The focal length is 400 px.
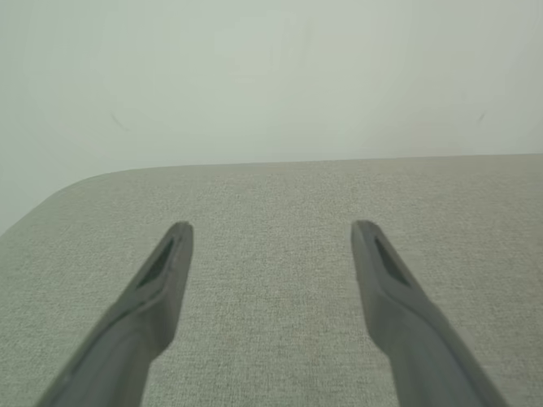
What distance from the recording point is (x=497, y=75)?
604 mm

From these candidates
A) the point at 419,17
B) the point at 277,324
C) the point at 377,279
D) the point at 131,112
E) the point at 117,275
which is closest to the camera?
the point at 377,279

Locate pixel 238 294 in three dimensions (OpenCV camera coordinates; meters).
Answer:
(-0.024, 0.065, 0.280)

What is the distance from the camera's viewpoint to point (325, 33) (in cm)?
59.2

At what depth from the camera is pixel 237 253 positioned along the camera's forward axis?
31.9cm

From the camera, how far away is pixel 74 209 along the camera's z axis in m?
0.433

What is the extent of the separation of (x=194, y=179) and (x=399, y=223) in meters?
0.239

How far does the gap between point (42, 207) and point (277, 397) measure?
375 millimetres

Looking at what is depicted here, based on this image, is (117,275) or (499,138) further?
(499,138)

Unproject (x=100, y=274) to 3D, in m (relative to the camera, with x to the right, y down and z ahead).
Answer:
(-0.137, 0.058, 0.314)

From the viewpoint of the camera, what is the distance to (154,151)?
0.688 metres

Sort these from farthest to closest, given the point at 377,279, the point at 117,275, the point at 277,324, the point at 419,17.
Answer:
the point at 419,17, the point at 117,275, the point at 277,324, the point at 377,279

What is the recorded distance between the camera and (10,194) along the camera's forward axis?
2.447 ft

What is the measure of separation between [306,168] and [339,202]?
0.311ft

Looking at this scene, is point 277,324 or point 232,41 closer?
point 277,324

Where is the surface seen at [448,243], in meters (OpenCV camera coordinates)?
(0.138, 0.031, 0.311)

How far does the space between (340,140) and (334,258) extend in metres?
0.392

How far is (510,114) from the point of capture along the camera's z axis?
2.059 feet

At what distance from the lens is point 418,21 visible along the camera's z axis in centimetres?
57.8

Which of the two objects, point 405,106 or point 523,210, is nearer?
point 523,210

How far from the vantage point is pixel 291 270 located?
297 mm

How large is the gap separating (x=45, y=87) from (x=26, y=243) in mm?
380
